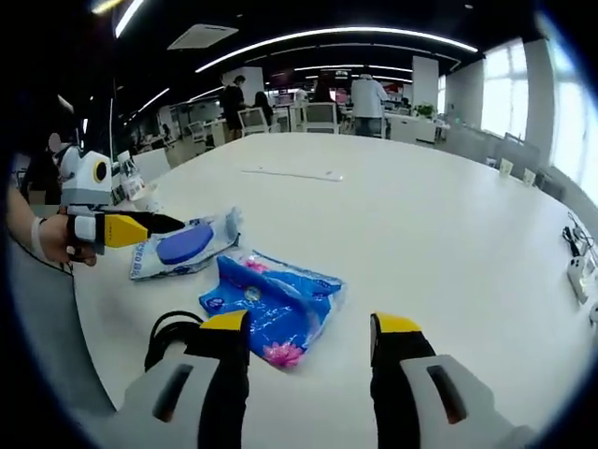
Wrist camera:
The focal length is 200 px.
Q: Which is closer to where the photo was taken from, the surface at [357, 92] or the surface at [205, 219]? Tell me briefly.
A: The surface at [205, 219] is in front.
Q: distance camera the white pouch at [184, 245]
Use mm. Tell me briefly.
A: Its depth is about 264 mm.
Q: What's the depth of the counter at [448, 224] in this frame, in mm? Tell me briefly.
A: Roughly 288 mm from the viewpoint.
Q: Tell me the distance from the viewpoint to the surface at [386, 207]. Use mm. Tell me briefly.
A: Approximately 342 mm.
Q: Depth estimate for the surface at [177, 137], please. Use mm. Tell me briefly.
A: Maybe 4288 mm.
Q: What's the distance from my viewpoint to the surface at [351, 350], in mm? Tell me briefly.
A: 151 mm, roughly.
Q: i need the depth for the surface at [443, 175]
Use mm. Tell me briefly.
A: About 482 mm from the camera.
